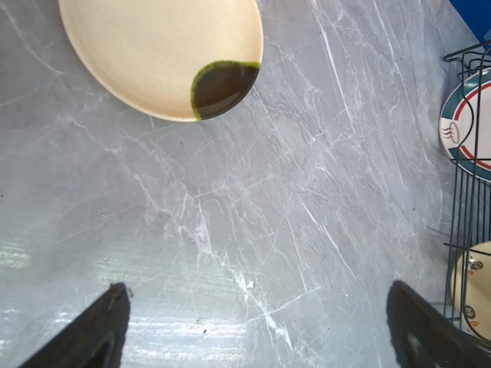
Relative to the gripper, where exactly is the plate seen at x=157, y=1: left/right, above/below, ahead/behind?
8 cm to the left, 9 cm up, 18 cm forward
